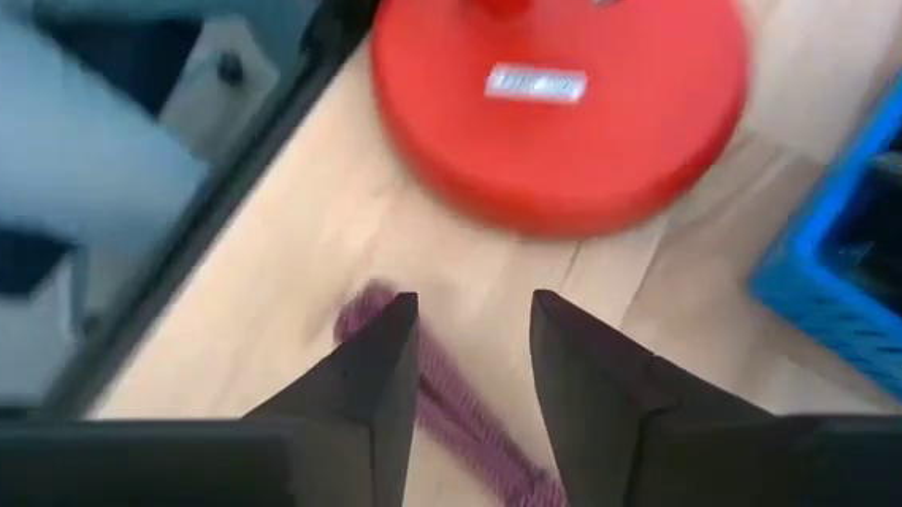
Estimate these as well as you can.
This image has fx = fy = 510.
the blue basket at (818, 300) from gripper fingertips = 4.2 inches
